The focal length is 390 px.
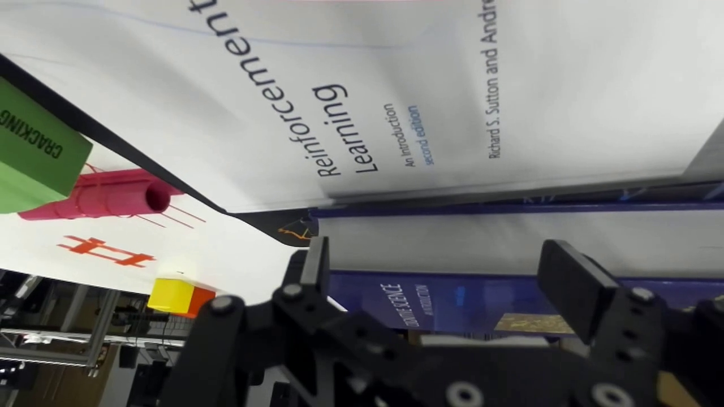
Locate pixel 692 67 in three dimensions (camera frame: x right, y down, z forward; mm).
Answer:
(101, -41, 117)

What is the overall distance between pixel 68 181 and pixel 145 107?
0.13 metres

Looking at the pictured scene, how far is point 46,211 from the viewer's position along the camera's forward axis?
34.1cm

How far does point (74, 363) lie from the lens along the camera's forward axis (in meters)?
1.68

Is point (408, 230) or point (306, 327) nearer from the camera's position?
point (306, 327)

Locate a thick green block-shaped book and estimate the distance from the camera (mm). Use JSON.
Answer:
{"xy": [39, 144], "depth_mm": 228}

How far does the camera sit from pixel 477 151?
164mm

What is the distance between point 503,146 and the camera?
0.16m

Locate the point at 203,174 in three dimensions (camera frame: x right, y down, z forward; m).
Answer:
(-0.080, -0.015, 0.204)

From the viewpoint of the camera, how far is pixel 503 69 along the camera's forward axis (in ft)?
0.41

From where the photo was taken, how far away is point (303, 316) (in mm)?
103

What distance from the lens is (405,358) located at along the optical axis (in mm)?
82

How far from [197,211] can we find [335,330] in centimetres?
32.0

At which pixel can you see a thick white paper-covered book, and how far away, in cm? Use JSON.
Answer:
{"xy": [396, 113], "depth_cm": 14.7}

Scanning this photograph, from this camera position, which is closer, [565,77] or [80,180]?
[565,77]

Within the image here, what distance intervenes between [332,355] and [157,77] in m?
0.12

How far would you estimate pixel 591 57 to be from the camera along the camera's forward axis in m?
0.12

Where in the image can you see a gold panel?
[534, 324]

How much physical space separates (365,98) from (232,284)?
1.959 ft

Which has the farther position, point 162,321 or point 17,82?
point 162,321
